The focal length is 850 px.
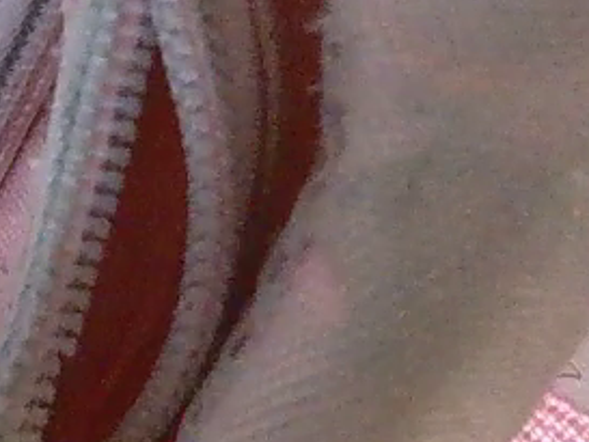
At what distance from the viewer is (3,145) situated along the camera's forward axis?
0.10m

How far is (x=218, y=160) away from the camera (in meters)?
0.08

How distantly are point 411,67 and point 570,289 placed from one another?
22 millimetres

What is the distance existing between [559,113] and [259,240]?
0.097ft

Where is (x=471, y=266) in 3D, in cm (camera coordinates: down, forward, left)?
(0.4, 6.8, -1.3)

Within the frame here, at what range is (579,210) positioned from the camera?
0.234ft

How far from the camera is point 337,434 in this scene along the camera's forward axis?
66 millimetres

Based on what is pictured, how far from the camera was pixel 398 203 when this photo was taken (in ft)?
0.22

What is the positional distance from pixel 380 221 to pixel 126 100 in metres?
0.03

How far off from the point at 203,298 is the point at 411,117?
2.5cm

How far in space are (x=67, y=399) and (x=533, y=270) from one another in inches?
1.73

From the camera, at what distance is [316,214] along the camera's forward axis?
0.07 m

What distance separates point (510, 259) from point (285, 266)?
0.02 m

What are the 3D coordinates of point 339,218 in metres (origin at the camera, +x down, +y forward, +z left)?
(0.000, 0.068, -0.003)

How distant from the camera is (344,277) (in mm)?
67

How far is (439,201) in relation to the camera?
2.65 inches

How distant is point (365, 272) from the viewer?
0.219 ft

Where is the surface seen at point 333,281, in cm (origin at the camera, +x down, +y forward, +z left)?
(0.5, 6.7, -0.3)
